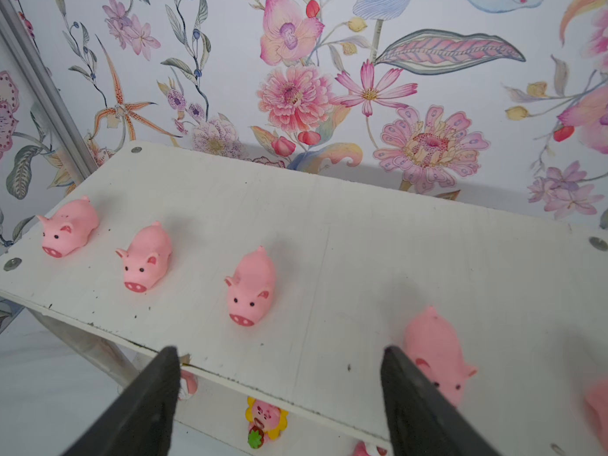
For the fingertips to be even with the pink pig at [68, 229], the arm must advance 0.13 meters.
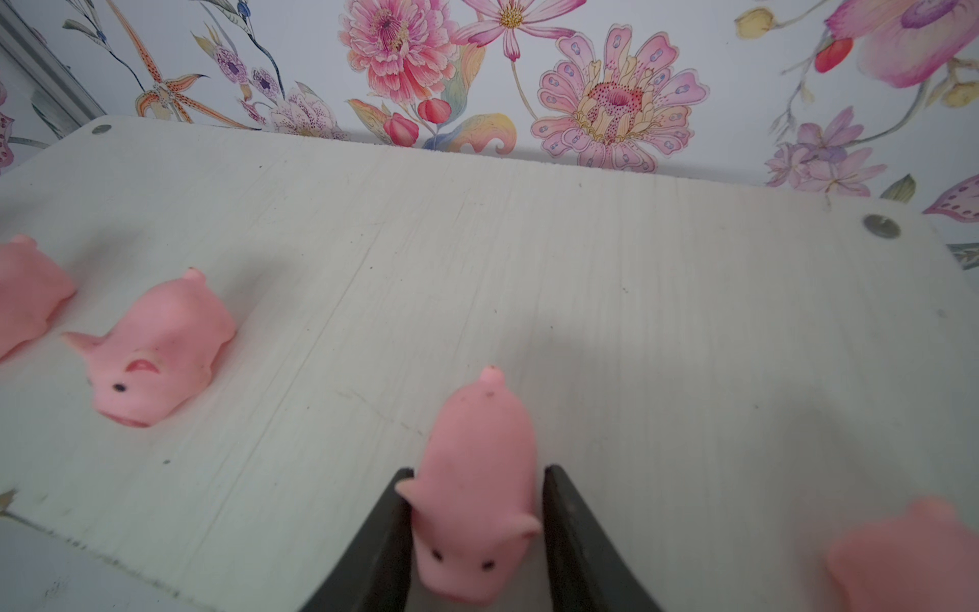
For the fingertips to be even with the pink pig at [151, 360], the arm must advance 0.02 meters.
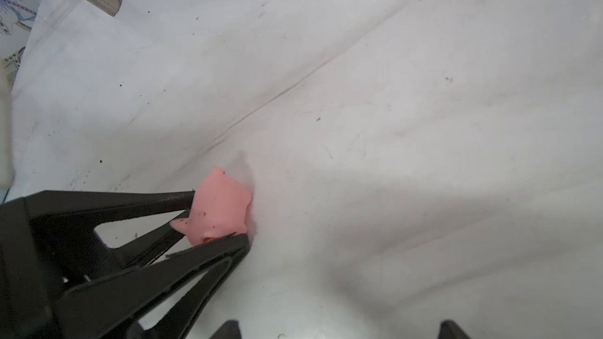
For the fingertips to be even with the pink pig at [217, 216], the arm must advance 0.06 meters.
